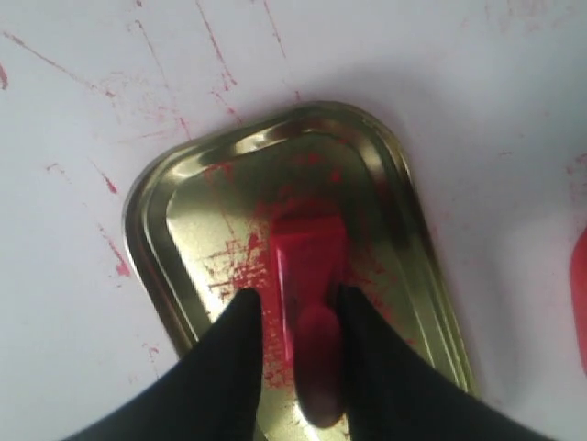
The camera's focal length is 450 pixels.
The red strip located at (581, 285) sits 14 centimetres from the camera.
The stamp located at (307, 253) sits 12 centimetres from the camera.
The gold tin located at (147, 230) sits 14 centimetres from the camera.
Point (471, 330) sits 15 centimetres from the camera.
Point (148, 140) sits 13 centimetres from the camera.
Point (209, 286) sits 15 centimetres from the camera.
